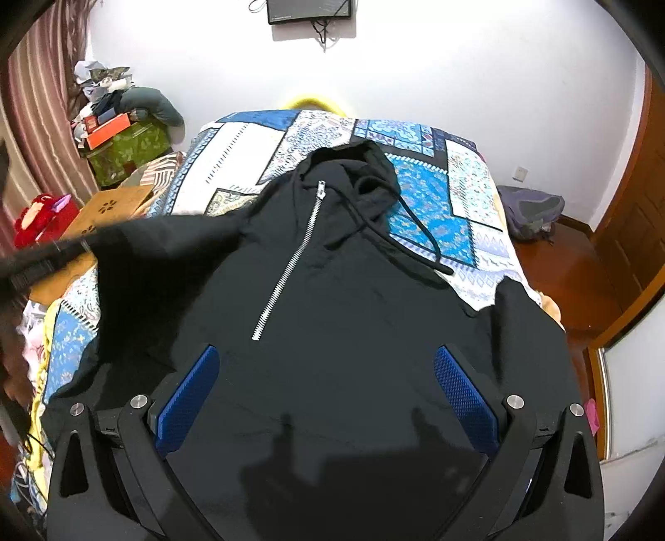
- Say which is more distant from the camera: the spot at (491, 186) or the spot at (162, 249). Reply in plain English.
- I think the spot at (491, 186).
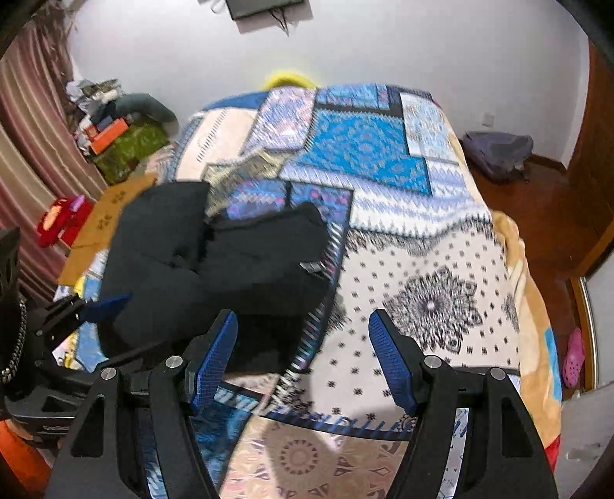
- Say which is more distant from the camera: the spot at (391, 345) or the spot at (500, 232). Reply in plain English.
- I think the spot at (500, 232).
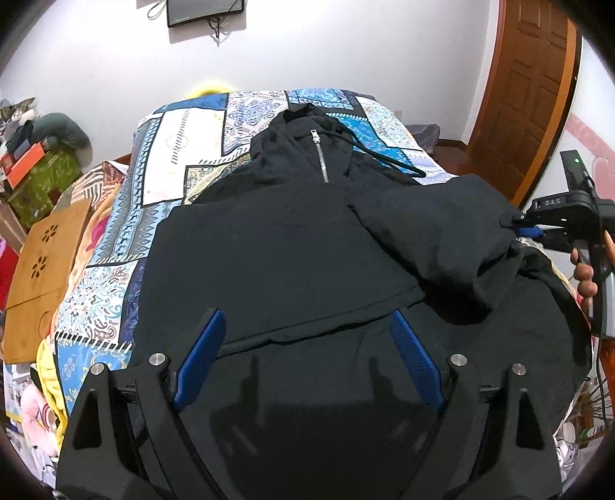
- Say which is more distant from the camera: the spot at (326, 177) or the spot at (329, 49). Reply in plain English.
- I think the spot at (329, 49).
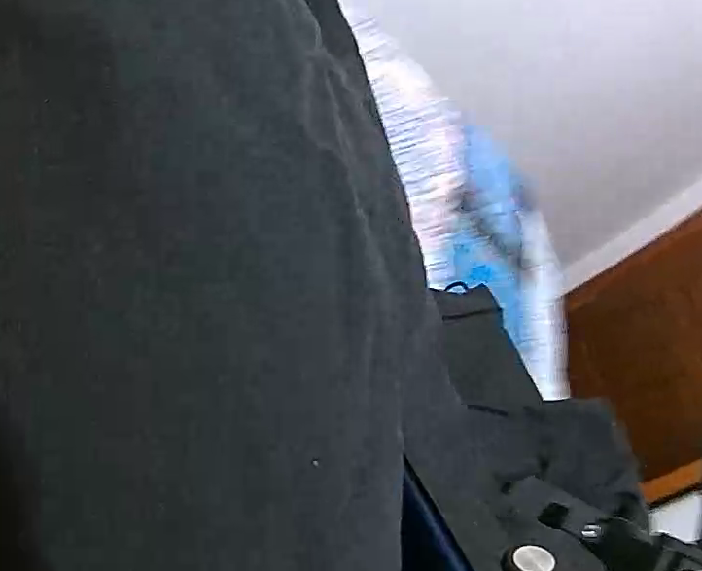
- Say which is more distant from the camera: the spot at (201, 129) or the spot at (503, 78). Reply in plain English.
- I think the spot at (503, 78).
